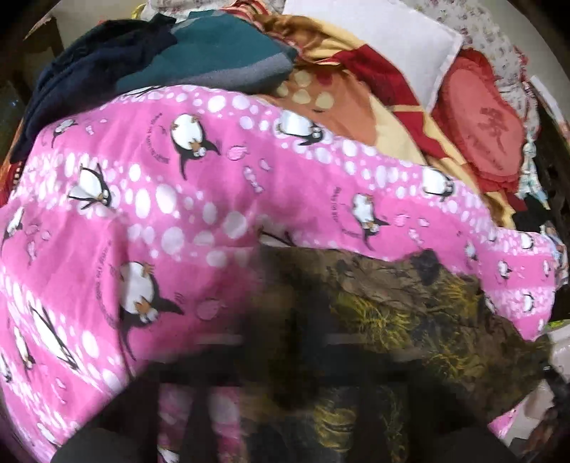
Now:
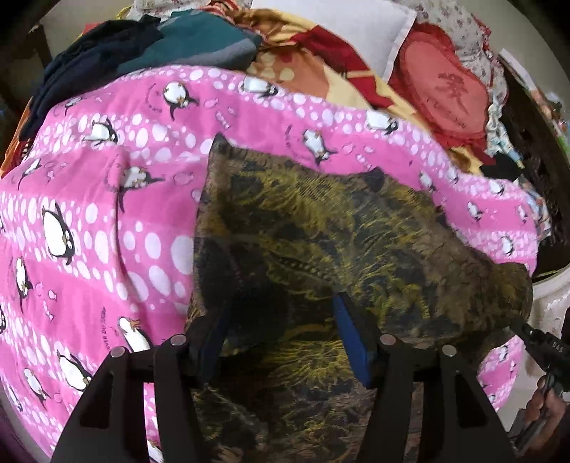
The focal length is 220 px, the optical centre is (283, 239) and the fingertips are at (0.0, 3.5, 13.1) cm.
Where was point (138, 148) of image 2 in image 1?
[139, 219]
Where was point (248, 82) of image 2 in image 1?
[286, 120]
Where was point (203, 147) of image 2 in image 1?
[229, 225]
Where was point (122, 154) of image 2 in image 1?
[117, 238]
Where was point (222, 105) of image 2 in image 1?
[252, 155]
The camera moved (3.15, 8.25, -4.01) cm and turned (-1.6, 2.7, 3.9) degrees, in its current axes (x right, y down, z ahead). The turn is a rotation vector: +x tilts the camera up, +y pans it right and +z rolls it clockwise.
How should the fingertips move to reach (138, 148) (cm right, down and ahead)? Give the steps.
Match in image 1: (139, 219)
Lens distortion: too large to triangulate
Estimated depth ≈ 17.3 cm
Right of the camera ≈ -14.7 cm
Down from the camera ≈ -9.2 cm
From the fingertips = (right, down, depth) - fingertips = (-14.7, -9.2, 17.3) - (0.0, 3.5, 13.1) = (-14.7, -12.7, 4.2) cm
Is that point where the fingertips would close? no
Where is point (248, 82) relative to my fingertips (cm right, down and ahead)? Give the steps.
Match in image 1: (286, 120)
Lens distortion: too large to triangulate
Estimated depth ≈ 23.2 cm
Right of the camera ≈ -4.6 cm
Down from the camera ≈ -20.6 cm
From the fingertips = (right, down, depth) - fingertips = (-4.6, -20.6, 23.2) - (0.0, 3.5, 13.1) = (-4.6, -24.1, 10.1) cm
Is that point where the fingertips would close? no
